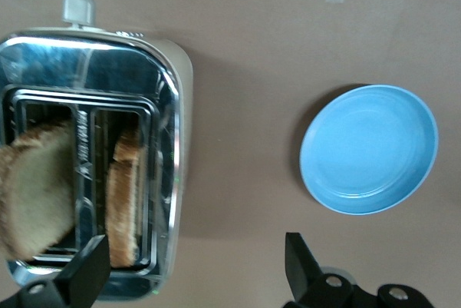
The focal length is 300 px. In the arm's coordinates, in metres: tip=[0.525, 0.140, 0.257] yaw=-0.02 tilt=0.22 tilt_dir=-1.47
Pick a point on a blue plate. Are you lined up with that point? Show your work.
Blue plate: pixel (370, 147)
Going straight down, the gripper lands at: (205, 114)
Gap right in the picture ~ 0.242 m
Gap up in the picture ~ -0.054 m
Picture right, in the arm's axes = (cos(yaw), sin(yaw)) = (cos(-0.02), sin(-0.02)) = (1.000, -0.020)
Picture up, in the arm's axes = (-sin(yaw), cos(yaw)) = (0.020, 1.000)
Move = gap right * picture right + gap up * picture up = 0.242 * (1.000, -0.020) + (-0.054) * (0.020, 1.000) = (0.241, -0.059) m
New position = tip + move = (0.525, 0.140) + (0.241, -0.059) = (0.766, 0.081) m
Distance to move = sqrt(0.241**2 + (-0.059)**2) = 0.248 m
Lined up (within 0.02 m)? 0.248 >= 0.02, so no
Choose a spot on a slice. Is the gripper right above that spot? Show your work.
Slice: pixel (25, 181)
Going straight down, the gripper lands at: (205, 114)
Gap right in the picture ~ -0.127 m
Gap up in the picture ~ 0.009 m (measured parallel to the ground, though from here the point appears below the landing spot)
Picture right, in the arm's axes = (cos(yaw), sin(yaw)) = (cos(-0.02), sin(-0.02)) = (1.000, -0.020)
Picture up, in the arm's axes = (-sin(yaw), cos(yaw)) = (0.020, 1.000)
Move = gap right * picture right + gap up * picture up = -0.127 * (1.000, -0.020) + 0.009 * (0.020, 1.000) = (-0.127, 0.012) m
New position = tip + move = (0.525, 0.140) + (-0.127, 0.012) = (0.398, 0.152) m
Distance to move = sqrt((-0.127)**2 + 0.012**2) = 0.128 m
Lined up (within 0.02 m)? 0.128 >= 0.02, so no
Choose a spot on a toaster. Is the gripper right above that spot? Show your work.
Toaster: pixel (98, 77)
Going straight down, the gripper lands at: (205, 114)
Gap right in the picture ~ -0.076 m
Gap up in the picture ~ 0.079 m
Picture right, in the arm's axes = (cos(yaw), sin(yaw)) = (cos(-0.02), sin(-0.02)) = (1.000, -0.020)
Picture up, in the arm's axes = (-sin(yaw), cos(yaw)) = (0.020, 1.000)
Move = gap right * picture right + gap up * picture up = -0.076 * (1.000, -0.020) + 0.079 * (0.020, 1.000) = (-0.074, 0.081) m
New position = tip + move = (0.525, 0.140) + (-0.074, 0.081) = (0.451, 0.221) m
Distance to move = sqrt((-0.074)**2 + 0.081**2) = 0.110 m
Lined up (within 0.02 m)? 0.110 >= 0.02, so no
